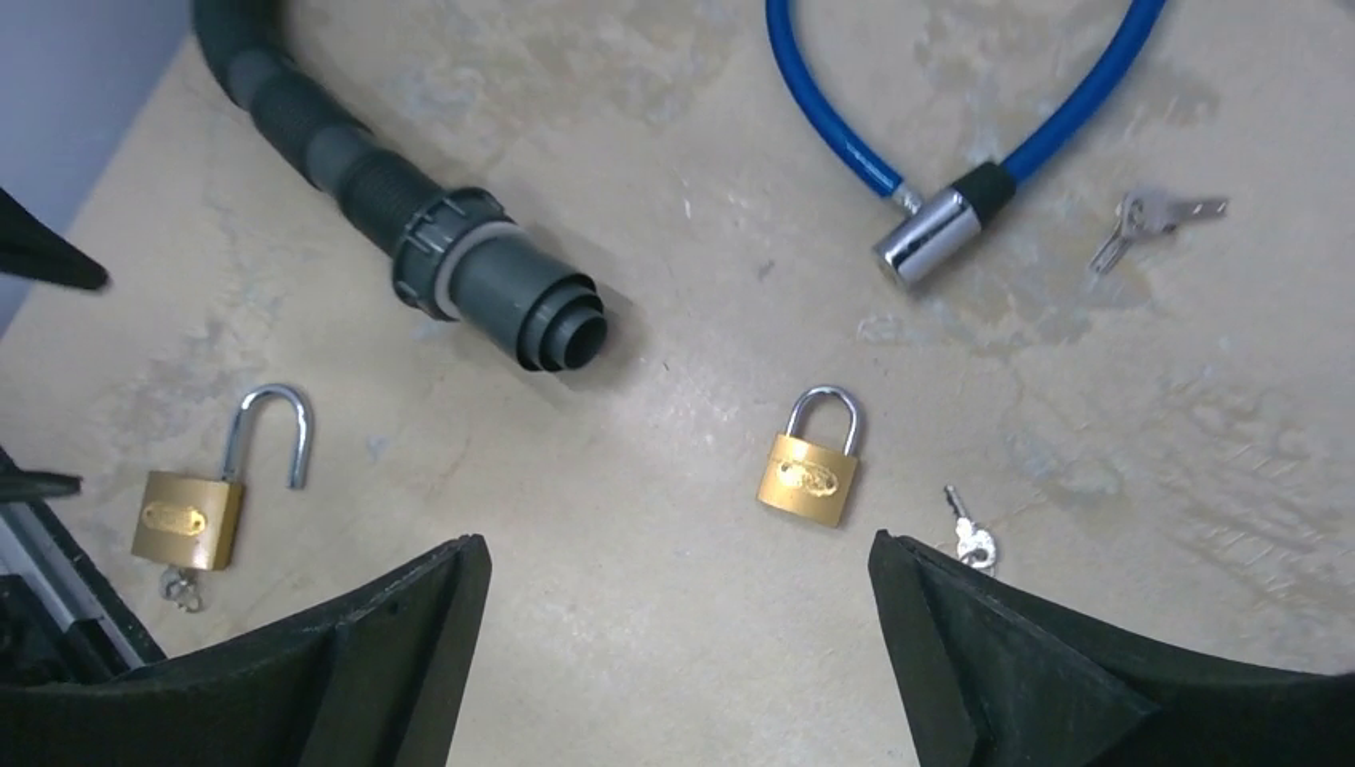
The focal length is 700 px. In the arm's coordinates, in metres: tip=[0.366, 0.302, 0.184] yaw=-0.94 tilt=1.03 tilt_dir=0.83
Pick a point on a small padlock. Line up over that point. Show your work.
Small padlock: at (806, 480)
Spot straight below the gripper: (804, 569)
Gap right in the picture ≈ 0.005 m
Gap up in the picture ≈ 0.036 m
Picture right, in the arm's axes = (cos(yaw), sin(yaw)) = (cos(-0.94), sin(-0.94)) = (0.590, -0.808)
Picture up, in the arm's axes = (-sin(yaw), cos(yaw)) = (0.808, 0.590)
Move = gap right × picture right + gap up × picture up = 0.005 × (0.590, -0.808) + 0.036 × (0.808, 0.590) = (0.032, 0.017) m
Target = tip + move = (0.366, 0.302) + (0.032, 0.017) = (0.398, 0.319) m
Length of the move = √(0.032² + 0.017²) = 0.036 m
Lined up already (within 0.02 m)? 0.036 ≥ 0.02, so no
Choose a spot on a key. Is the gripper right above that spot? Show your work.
Key: at (975, 547)
Spot straight below the gripper: (804, 569)
Gap right in the picture ≈ 0.071 m
Gap up in the picture ≈ 0.007 m
Picture right, in the arm's axes = (cos(yaw), sin(yaw)) = (cos(-0.94), sin(-0.94)) = (0.590, -0.808)
Picture up, in the arm's axes = (-sin(yaw), cos(yaw)) = (0.808, 0.590)
Move = gap right × picture right + gap up × picture up = 0.071 × (0.590, -0.808) + 0.007 × (0.808, 0.590) = (0.048, -0.053) m
Target = tip + move = (0.366, 0.302) + (0.048, -0.053) = (0.414, 0.249) m
Length of the move = √(0.048² + (-0.053)²) = 0.072 m
Lined up (within 0.02 m)? 0.072 ≥ 0.02, so no
